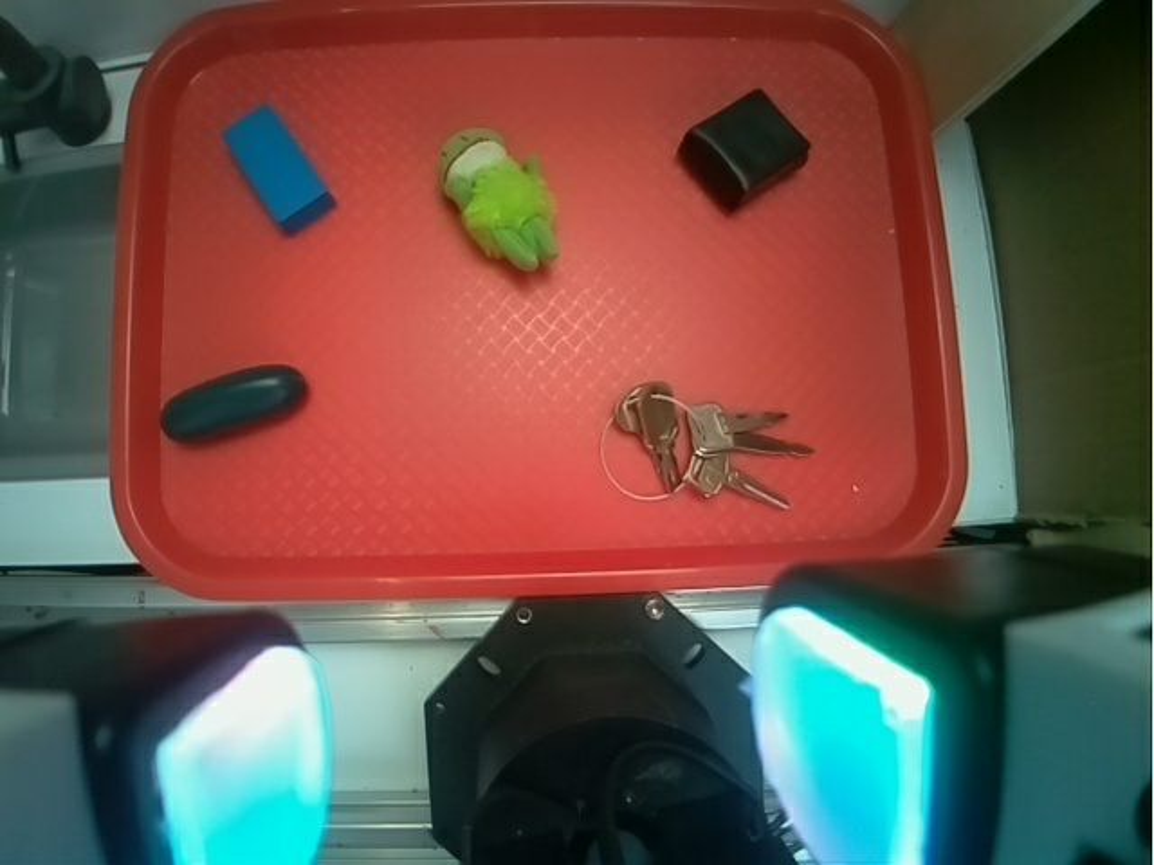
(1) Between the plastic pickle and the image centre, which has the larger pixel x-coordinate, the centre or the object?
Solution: the centre
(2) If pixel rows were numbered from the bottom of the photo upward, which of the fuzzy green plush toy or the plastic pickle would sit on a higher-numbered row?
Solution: the fuzzy green plush toy
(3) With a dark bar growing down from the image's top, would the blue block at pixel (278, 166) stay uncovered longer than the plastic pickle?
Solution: no
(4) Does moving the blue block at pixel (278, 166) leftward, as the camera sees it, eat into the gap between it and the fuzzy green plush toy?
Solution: no
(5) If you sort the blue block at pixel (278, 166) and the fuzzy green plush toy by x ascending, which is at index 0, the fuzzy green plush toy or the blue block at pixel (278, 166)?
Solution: the blue block
